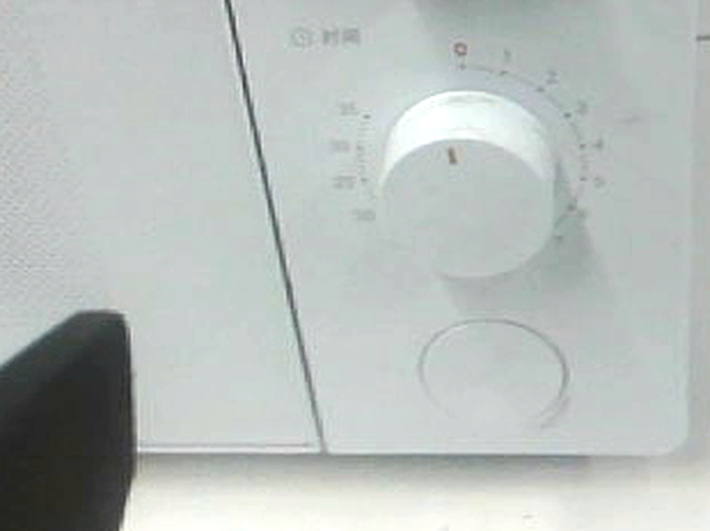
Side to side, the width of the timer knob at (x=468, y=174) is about 34 millimetres.
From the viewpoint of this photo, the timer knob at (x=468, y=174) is 226 millimetres away.
